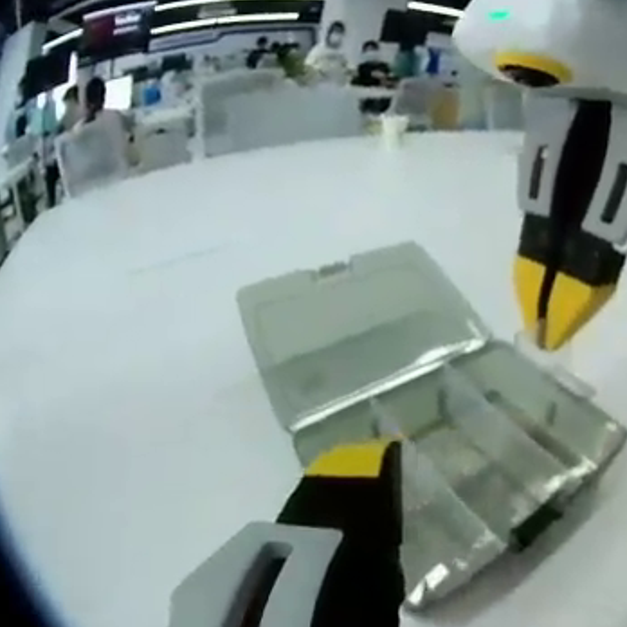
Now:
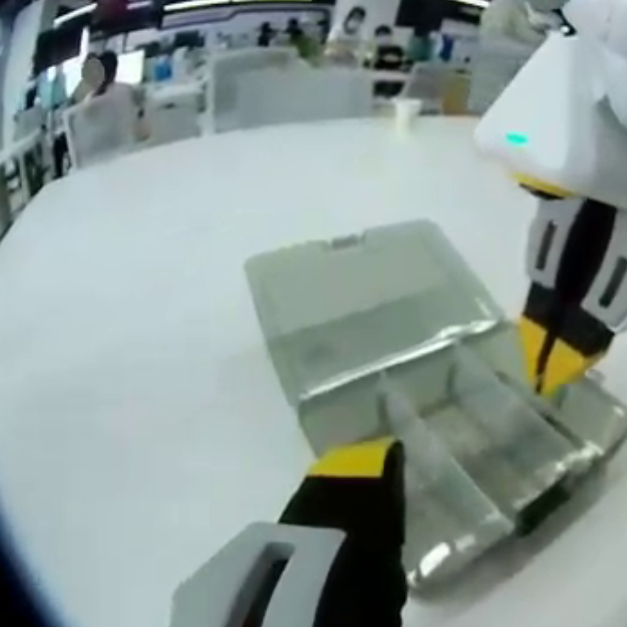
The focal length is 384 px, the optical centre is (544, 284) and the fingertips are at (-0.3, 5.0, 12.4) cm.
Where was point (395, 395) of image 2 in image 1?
[387, 419]
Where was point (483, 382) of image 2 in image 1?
[473, 403]
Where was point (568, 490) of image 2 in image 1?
[560, 509]
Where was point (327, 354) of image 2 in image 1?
[319, 381]
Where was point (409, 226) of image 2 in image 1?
[396, 249]
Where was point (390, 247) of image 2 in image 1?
[377, 272]
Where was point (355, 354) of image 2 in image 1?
[347, 380]
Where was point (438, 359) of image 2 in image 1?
[428, 383]
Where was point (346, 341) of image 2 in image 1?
[338, 368]
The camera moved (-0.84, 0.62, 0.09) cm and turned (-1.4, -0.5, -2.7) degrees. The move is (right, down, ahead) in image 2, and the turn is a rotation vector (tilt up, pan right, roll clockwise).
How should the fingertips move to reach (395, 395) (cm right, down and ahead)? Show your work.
Same point in image 1: (387, 419)
Lens distortion: too large to triangulate
Depth by eye ~ 18.7 cm
Right of the camera ~ -7.9 cm
Down from the camera ~ 5.9 cm
From the fingertips = (right, down, depth) - fingertips = (-7.9, 5.9, 18.7) - (-0.3, 5.0, 12.4) = (-7.6, 0.9, 6.3) cm
Between the fingers? no
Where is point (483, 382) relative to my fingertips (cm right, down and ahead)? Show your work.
Same point in image 1: (473, 403)
Lens distortion: too large to triangulate
Depth by eye ~ 22.3 cm
Right of the camera ~ -3.6 cm
Down from the camera ~ 5.9 cm
From the fingertips = (right, down, depth) - fingertips = (-3.6, 5.9, 22.3) - (-0.3, 5.0, 12.4) = (-3.3, 0.9, 9.9) cm
Between the fingers? no
